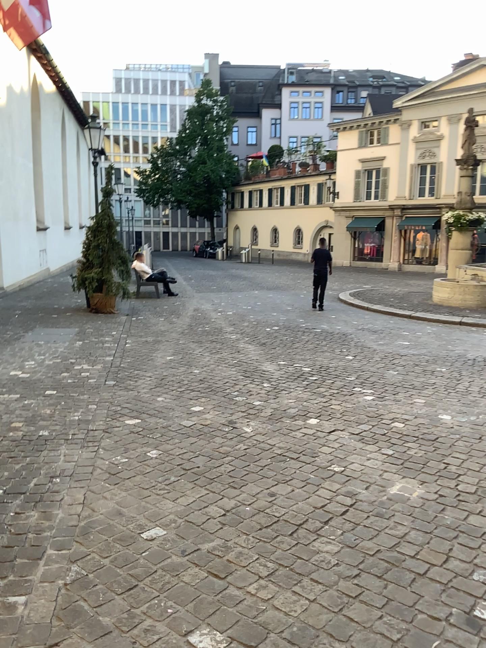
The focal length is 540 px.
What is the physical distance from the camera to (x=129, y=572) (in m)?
2.13

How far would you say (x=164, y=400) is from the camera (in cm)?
462

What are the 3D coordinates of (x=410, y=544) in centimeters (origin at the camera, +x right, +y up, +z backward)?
(74, -100, -237)

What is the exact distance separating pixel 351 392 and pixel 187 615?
128 inches

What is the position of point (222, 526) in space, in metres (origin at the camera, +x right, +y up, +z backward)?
(-0.09, -0.97, -2.50)

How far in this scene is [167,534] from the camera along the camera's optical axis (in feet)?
7.97

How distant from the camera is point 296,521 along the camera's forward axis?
2.56 metres

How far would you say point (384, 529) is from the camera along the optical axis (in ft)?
8.18

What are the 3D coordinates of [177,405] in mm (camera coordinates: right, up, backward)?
(-540, -735, -4492)

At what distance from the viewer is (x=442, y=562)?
2.23 m

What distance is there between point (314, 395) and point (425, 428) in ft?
3.69

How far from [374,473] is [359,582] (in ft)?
3.60

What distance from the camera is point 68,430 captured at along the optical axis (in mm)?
3824

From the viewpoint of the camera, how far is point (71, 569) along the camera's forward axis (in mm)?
2148

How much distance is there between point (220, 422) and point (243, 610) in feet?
7.09

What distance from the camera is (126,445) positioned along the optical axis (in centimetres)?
355

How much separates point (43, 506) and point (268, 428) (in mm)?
1741
